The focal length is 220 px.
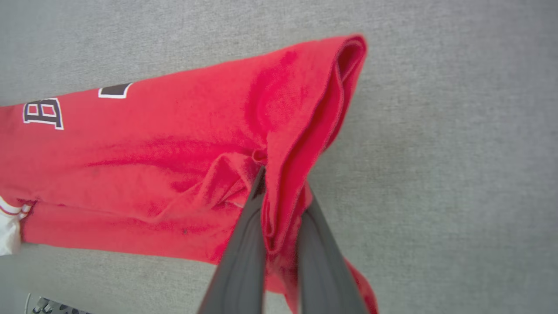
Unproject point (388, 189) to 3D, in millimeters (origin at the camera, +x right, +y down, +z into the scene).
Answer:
(68, 22, 128)

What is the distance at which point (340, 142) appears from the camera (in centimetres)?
13.6

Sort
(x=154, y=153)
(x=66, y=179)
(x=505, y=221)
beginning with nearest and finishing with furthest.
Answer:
1. (x=505, y=221)
2. (x=154, y=153)
3. (x=66, y=179)

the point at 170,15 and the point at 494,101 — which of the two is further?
the point at 170,15

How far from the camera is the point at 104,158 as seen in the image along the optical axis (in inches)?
6.52

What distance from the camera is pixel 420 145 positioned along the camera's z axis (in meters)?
0.13

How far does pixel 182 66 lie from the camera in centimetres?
16.4

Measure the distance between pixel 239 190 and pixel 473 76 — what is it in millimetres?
158

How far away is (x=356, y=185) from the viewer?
13.3 centimetres

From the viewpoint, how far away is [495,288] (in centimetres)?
11.4

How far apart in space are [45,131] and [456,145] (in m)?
0.32

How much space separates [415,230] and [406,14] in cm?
13.6

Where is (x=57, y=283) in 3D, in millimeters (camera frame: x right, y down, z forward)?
(-217, 129, 196)

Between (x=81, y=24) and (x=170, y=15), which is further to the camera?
(x=81, y=24)

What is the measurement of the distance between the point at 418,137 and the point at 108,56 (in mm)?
252

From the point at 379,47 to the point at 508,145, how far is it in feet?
0.31

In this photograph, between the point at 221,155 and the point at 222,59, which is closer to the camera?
the point at 221,155

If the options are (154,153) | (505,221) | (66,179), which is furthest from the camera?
(66,179)

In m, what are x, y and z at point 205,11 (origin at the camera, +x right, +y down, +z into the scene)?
(-0.056, -0.111, 0.165)

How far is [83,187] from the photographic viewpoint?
168mm

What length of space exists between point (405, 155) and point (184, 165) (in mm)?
146

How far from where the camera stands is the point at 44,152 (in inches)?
7.13

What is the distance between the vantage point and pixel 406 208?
0.13 metres
